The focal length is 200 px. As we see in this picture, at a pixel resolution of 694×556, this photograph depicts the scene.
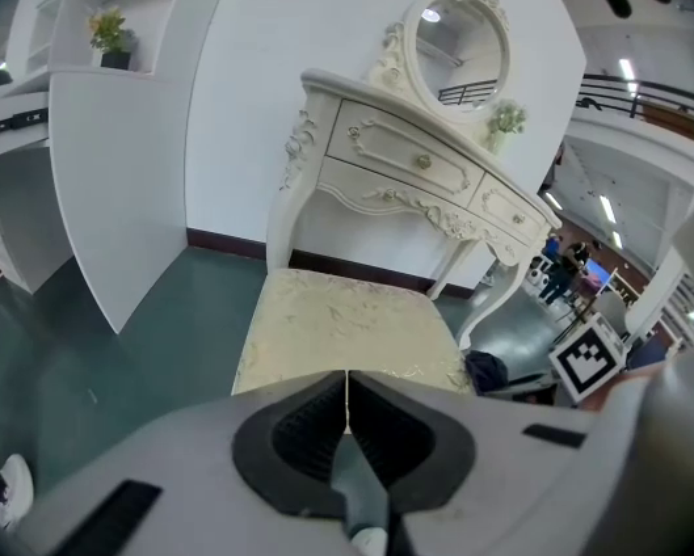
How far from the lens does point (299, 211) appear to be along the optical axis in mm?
435

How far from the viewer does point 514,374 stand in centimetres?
105.2

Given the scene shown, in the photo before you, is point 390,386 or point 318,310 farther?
point 318,310

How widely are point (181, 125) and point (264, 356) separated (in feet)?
3.12

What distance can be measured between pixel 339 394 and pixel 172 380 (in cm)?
65.7

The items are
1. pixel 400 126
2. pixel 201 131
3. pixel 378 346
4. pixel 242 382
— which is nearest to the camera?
pixel 242 382

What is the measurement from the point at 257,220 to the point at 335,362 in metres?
0.86

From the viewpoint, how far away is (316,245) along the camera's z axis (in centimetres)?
100.2

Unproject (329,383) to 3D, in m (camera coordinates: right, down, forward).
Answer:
(-0.008, 0.052, 0.091)

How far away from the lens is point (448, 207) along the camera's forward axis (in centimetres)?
48.5

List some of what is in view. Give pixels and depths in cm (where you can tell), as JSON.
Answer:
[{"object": "round mirror", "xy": [457, 50]}, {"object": "ornate white dressing table", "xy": [415, 171], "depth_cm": 40.0}]

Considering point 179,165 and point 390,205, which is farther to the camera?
point 179,165

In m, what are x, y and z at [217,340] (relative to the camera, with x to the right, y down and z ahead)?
(-0.444, 0.218, 0.592)

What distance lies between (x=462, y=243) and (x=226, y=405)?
1203mm

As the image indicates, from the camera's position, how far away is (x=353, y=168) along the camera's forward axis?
0.39 m

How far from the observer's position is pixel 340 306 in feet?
0.99

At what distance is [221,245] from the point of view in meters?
0.91

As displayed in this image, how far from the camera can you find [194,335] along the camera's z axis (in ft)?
1.87
